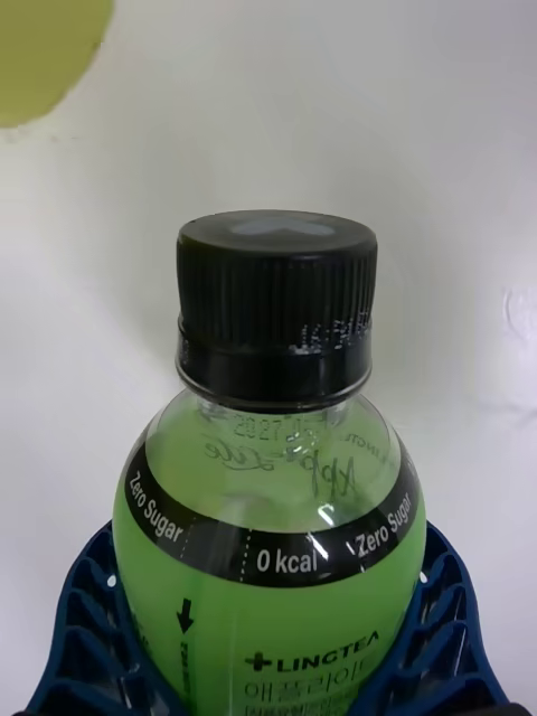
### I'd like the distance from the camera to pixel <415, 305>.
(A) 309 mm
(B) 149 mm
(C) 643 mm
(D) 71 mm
(B)

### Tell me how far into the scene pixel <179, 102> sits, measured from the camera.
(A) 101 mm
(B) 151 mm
(B)

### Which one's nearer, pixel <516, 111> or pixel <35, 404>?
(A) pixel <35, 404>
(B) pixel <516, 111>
(B)

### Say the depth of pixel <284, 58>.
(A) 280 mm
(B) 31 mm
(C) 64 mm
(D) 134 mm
(D)

